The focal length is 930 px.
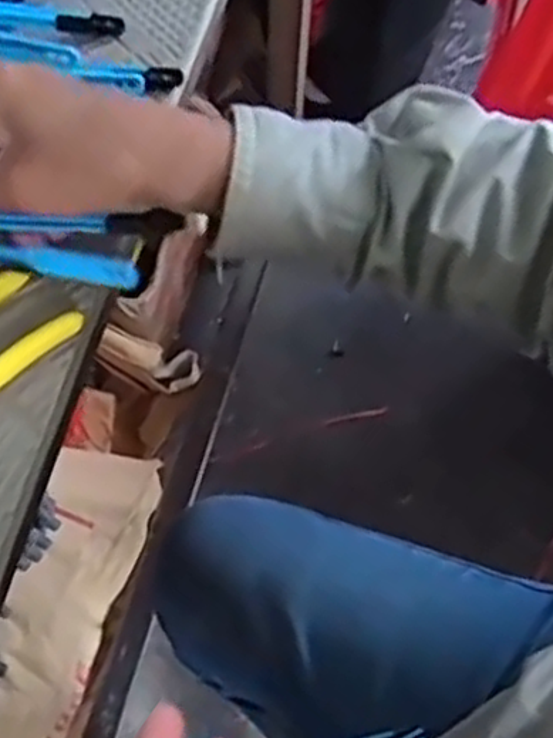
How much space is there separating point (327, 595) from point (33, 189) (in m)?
0.33

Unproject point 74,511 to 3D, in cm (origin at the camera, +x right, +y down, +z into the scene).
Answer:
(-21.7, 15.4, 97.7)

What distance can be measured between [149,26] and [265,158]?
163 mm

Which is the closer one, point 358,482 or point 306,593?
point 306,593

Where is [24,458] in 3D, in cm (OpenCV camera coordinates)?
(-10.8, 3.9, 39.1)

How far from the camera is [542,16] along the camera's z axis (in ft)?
3.93

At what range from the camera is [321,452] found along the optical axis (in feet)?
3.89

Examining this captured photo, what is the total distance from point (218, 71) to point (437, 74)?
0.38 metres

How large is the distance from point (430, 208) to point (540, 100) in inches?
37.96

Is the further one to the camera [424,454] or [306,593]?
[424,454]

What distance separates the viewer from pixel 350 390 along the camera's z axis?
114.3 cm

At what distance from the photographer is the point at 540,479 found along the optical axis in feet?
3.60

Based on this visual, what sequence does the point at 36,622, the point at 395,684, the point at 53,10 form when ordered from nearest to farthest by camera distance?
the point at 53,10
the point at 395,684
the point at 36,622

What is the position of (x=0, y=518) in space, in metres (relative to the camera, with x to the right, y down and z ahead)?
(-0.116, 0.063, 0.380)

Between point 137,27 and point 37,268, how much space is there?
161 millimetres

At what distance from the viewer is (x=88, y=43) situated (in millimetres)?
489

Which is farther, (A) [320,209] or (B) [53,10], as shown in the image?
(B) [53,10]

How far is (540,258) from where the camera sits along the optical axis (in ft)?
1.28

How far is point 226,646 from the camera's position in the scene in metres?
0.60

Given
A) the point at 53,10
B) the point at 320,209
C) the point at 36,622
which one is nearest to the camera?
the point at 320,209

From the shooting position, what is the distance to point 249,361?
115.8 centimetres

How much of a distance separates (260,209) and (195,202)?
2.8 centimetres

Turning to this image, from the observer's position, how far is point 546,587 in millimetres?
590
